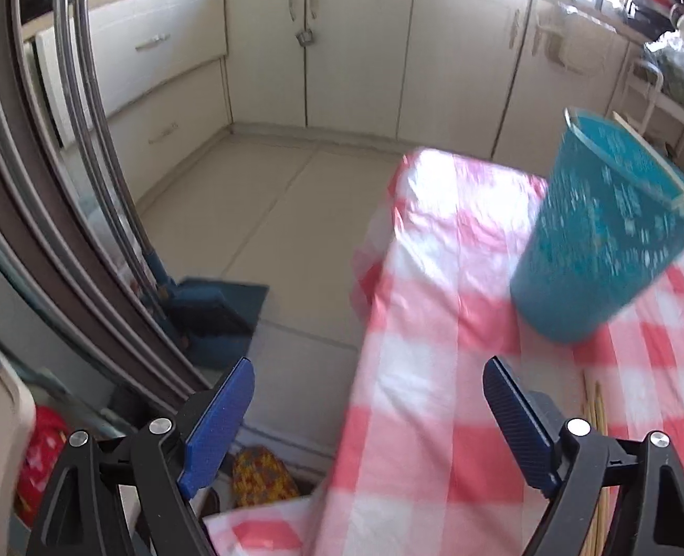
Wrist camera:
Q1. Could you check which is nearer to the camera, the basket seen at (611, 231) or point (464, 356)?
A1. The basket seen at (611, 231).

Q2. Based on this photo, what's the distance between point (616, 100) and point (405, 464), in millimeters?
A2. 1241 millimeters.

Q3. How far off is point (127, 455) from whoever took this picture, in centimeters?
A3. 6.2 centimeters.

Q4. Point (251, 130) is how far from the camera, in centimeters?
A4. 129.1 centimeters.

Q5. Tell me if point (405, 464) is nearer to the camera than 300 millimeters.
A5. Yes.

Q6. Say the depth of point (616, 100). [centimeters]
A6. 66.6 centimeters.

